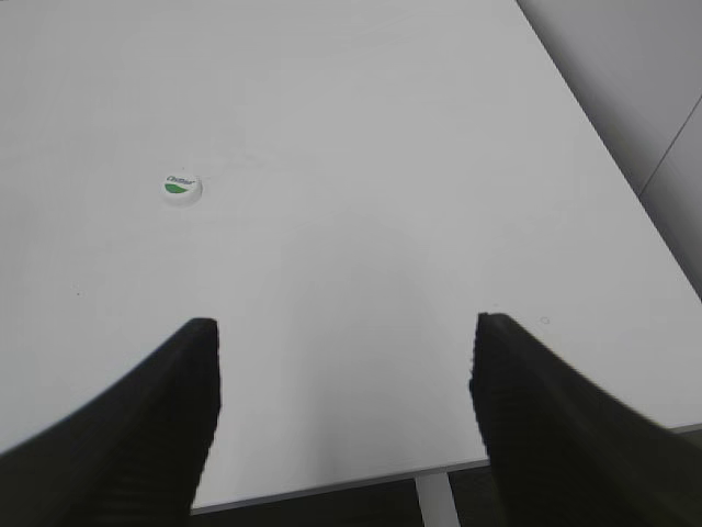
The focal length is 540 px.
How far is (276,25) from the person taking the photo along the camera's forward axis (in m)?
0.595

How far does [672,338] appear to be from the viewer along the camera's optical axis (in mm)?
374

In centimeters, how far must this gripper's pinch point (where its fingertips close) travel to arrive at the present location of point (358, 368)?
24.4

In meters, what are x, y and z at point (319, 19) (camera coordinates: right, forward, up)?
(-0.038, 0.603, 0.250)

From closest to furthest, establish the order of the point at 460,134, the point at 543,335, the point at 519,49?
the point at 543,335, the point at 460,134, the point at 519,49

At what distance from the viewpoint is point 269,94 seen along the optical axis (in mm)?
525

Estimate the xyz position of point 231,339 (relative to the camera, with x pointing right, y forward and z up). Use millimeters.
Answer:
(-83, 369, -66)

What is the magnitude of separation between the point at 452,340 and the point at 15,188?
0.374 m

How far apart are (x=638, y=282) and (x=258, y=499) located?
0.998 feet

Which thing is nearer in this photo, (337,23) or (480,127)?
(480,127)

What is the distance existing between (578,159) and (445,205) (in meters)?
0.134

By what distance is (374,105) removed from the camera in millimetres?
517

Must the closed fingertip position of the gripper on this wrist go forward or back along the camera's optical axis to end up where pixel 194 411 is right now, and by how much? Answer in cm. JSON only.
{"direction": "back", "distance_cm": 1.9}

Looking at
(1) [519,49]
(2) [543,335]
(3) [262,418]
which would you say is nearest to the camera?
(3) [262,418]

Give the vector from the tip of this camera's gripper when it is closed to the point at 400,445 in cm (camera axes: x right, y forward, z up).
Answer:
(3.0, 20.7, -9.7)

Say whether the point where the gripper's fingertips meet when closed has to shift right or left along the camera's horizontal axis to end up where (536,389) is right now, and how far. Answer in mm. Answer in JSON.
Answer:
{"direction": "right", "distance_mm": 31}

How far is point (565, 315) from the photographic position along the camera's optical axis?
0.384 metres

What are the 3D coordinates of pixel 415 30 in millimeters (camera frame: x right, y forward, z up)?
(68, 593, 234)

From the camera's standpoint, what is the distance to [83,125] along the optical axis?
1.625ft

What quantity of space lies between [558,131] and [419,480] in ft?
1.102

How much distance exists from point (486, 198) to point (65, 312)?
1.089ft

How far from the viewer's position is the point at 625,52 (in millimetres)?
516

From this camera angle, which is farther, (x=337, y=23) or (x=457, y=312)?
(x=337, y=23)

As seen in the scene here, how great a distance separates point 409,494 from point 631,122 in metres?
0.400

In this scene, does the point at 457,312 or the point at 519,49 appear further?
the point at 519,49

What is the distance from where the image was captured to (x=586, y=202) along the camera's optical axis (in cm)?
44.8

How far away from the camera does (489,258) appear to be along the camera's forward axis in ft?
1.352
